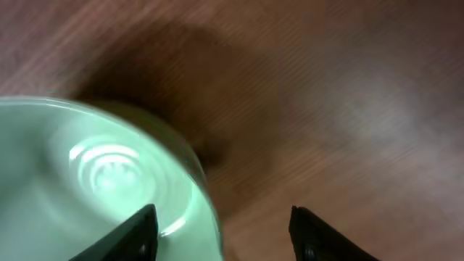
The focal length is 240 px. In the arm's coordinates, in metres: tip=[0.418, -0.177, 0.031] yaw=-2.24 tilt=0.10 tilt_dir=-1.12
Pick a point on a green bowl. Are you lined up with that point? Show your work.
Green bowl: at (86, 174)
Spot straight below the gripper: (226, 167)
Gap right in the image ≈ -0.080 m
Gap up in the image ≈ -0.003 m
Image right, in the arm's axes = (cos(yaw), sin(yaw)) = (cos(-2.24), sin(-2.24)) = (-0.620, -0.784)
Image up, in the arm's axes = (-sin(yaw), cos(yaw)) = (0.784, -0.620)
Move = gap right · image right + gap up · image up = -0.080 · (-0.620, -0.784) + (-0.003) · (0.784, -0.620) = (0.047, 0.065) m
Target = tip + move = (0.418, -0.177) + (0.047, 0.065) = (0.465, -0.112) m
Distance to move = √(0.047² + 0.065²) = 0.080 m
Lined up (within 0.02 m)? 0.080 ≥ 0.02, so no
